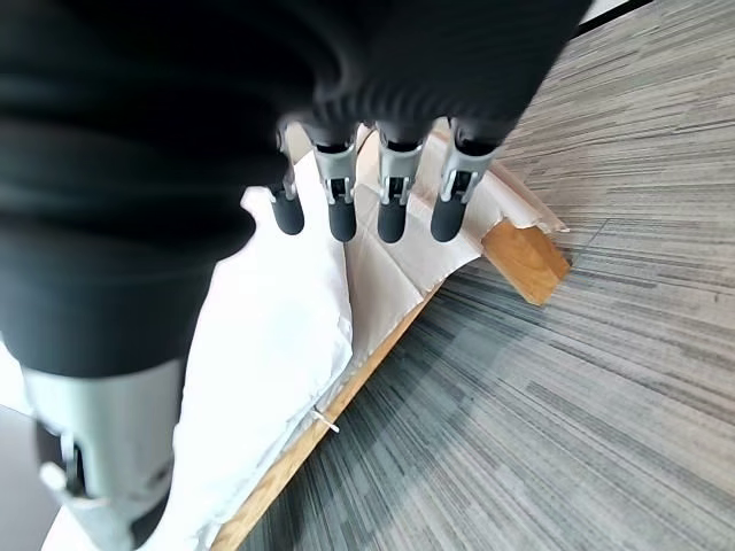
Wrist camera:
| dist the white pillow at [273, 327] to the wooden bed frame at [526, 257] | 590 mm. |
